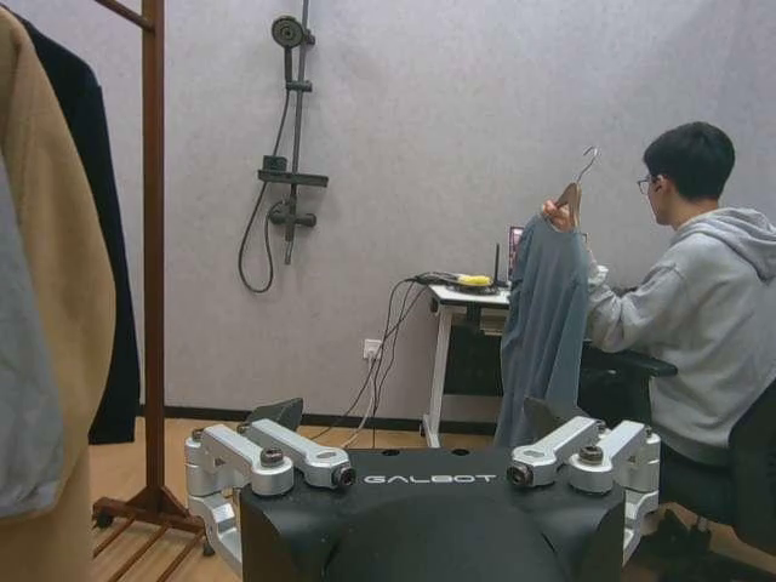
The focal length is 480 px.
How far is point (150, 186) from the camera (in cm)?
117.8
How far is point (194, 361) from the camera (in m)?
2.128
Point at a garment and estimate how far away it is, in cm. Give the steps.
Pixel: (701, 309)
Edges: (682, 226), (682, 454)
Size in the image = 454 - 226 = 228 px
Actual size ≈ 56.6 cm
Depth = focal length × actual size / size in the image = 480 × 56.6 / 228 = 119.2 cm
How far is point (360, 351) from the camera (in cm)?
217.8
